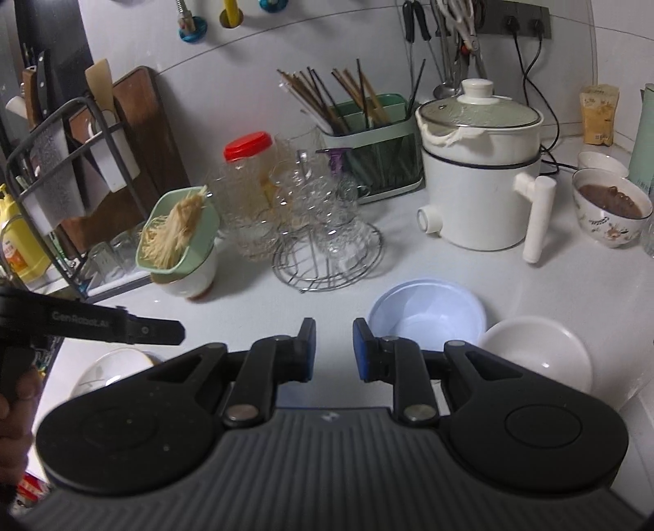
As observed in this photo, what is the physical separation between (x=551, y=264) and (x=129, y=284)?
0.726 meters

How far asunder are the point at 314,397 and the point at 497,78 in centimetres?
70.1

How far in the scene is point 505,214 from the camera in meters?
0.337

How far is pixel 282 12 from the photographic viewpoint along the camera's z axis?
16.52 inches

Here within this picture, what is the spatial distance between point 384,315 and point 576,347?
0.204 meters

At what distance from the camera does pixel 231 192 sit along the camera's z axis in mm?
419

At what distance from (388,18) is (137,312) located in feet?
2.351

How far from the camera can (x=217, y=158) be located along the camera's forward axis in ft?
1.838

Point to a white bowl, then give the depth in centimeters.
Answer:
(540, 353), 23.3 centimeters

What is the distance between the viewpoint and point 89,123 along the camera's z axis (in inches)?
13.41

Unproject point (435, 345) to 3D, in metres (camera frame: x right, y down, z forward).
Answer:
(0.110, 0.101, 0.296)

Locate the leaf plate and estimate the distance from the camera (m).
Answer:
(110,366), 0.308 m

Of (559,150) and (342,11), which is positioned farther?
(559,150)

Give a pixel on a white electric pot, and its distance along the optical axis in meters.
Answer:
(478, 176), 0.313 meters

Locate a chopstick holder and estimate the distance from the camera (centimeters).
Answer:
(368, 139), 47.2 centimeters

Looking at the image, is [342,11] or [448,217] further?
[342,11]

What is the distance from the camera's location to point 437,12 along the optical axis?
1.158 ft

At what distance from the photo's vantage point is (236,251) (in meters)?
0.529

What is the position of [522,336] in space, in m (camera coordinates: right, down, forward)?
(0.183, 0.082, 0.240)

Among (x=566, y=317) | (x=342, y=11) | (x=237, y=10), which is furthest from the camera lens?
(x=342, y=11)

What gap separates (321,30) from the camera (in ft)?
1.475
